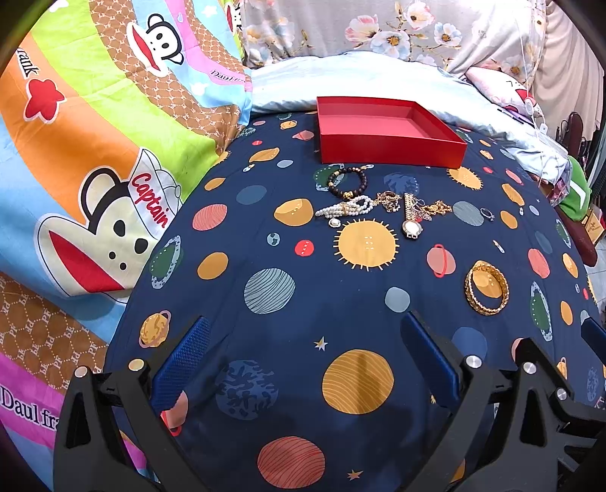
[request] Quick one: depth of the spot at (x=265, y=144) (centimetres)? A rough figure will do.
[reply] 40
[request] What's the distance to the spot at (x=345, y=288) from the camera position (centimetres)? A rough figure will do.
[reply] 20
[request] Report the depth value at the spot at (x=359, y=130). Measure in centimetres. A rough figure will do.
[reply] 42
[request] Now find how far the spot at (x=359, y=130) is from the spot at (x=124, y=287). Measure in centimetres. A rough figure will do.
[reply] 47
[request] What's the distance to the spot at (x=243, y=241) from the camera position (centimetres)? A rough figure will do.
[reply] 25
